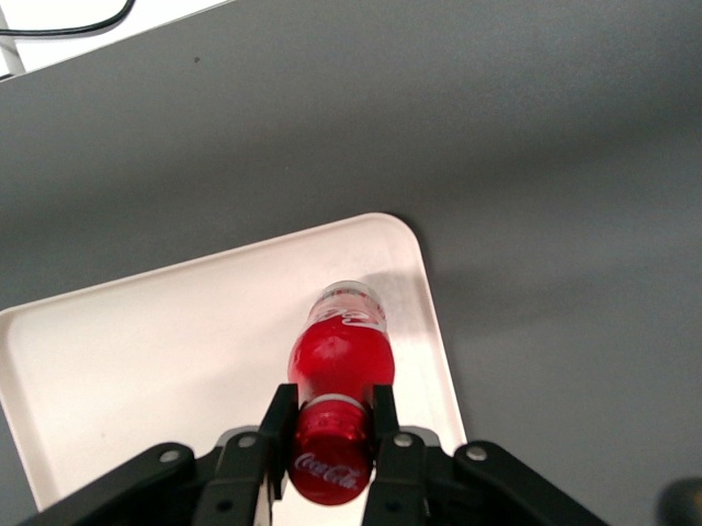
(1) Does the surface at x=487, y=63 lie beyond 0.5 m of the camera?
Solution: no
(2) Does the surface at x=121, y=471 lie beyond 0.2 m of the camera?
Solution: no
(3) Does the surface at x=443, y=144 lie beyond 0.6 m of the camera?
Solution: no
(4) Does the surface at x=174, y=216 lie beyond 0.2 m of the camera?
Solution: yes
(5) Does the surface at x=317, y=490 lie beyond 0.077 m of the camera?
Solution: yes
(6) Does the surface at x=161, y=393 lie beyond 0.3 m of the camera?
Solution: yes
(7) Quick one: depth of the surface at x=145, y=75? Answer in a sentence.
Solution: By my estimate, the surface at x=145, y=75 is 0.327 m from the camera.
